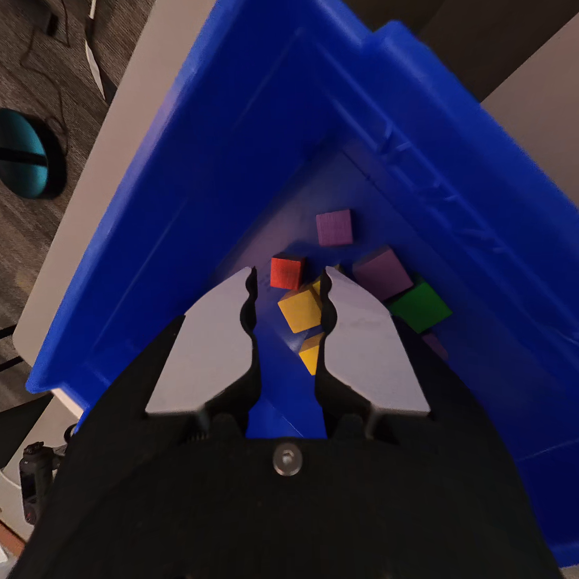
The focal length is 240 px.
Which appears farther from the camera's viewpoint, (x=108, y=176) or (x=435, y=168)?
(x=108, y=176)

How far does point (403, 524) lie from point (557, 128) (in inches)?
7.36

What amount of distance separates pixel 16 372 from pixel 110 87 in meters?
2.015

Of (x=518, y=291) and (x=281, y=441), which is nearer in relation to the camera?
(x=281, y=441)

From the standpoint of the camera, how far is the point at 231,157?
10.3cm

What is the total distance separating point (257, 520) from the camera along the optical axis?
4.1 cm

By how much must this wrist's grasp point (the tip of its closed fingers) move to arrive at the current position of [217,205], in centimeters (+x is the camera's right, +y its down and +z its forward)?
(-3.7, -3.3, -1.7)

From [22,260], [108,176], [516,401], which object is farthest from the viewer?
[22,260]

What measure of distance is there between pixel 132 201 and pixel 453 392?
11.6 cm

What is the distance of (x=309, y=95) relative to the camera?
0.104 meters

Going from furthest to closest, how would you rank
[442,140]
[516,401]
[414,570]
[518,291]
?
[516,401]
[518,291]
[442,140]
[414,570]

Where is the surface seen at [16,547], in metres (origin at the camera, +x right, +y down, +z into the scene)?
(-1.017, 0.963, 0.906)

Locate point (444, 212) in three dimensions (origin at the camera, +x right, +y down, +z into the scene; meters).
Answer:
(0.061, -0.030, 0.095)

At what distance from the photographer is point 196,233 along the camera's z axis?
13.2 cm

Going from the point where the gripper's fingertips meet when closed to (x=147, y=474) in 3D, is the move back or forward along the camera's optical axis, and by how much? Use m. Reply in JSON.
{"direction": "back", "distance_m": 0.096}

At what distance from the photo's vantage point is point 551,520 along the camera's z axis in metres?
0.150

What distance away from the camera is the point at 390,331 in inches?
3.34

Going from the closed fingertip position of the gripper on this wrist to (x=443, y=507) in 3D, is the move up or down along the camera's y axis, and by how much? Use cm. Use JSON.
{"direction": "down", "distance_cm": 4.9}

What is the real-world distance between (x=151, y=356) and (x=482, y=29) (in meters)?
0.207

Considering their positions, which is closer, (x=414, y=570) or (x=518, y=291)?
(x=414, y=570)

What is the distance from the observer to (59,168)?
1135 millimetres

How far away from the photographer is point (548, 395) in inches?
6.32

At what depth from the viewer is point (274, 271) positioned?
162 millimetres

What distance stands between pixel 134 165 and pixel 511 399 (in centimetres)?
25.1

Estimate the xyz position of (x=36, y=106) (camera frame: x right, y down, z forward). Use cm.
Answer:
(-113.6, -82.2, 109.1)

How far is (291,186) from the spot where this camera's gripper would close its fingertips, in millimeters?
61

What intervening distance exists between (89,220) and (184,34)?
0.529ft
